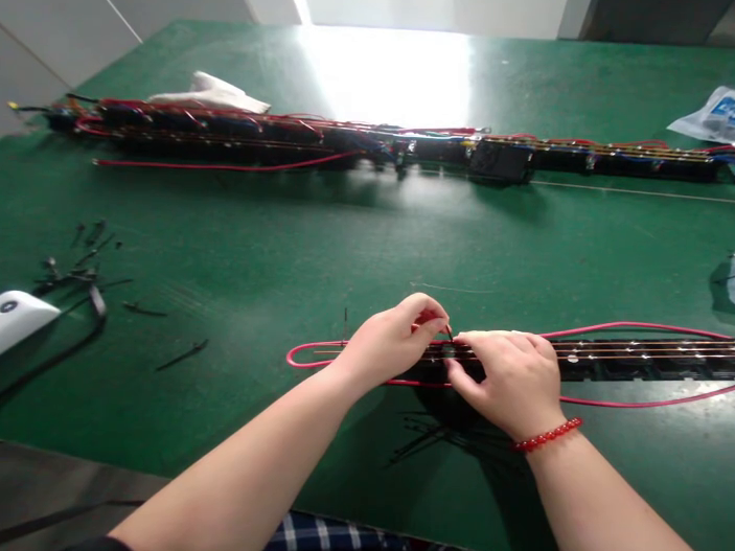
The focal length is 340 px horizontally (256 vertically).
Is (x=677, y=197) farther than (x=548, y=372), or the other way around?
(x=677, y=197)

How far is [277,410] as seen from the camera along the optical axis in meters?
0.261

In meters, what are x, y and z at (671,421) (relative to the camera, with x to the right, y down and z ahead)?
(0.297, 0.189, 0.253)

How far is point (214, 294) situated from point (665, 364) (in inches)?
21.59

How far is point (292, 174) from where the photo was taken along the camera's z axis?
0.644 meters

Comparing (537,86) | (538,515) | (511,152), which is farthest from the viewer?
(537,86)

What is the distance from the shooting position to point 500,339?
0.947 feet

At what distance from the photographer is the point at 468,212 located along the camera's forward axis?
1.649 feet

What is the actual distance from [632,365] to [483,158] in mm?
438

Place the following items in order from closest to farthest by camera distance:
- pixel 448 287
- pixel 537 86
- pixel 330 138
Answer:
pixel 448 287
pixel 330 138
pixel 537 86

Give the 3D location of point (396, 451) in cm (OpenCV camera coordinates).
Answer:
(2.6, 22.6, 29.7)

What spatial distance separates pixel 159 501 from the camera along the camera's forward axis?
0.231m

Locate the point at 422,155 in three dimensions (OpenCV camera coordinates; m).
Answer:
(0.102, -0.271, 0.616)

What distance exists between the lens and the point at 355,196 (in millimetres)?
575

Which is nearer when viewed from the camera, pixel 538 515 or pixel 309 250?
pixel 538 515

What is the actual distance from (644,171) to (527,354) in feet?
1.547

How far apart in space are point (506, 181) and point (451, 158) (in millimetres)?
126

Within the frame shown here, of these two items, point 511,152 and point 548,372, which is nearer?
point 548,372

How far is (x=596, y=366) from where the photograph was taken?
29.3 centimetres

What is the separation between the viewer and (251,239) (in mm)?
553

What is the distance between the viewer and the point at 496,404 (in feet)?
0.832

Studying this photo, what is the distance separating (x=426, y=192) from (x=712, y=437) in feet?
1.790

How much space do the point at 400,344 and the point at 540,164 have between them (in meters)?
0.457
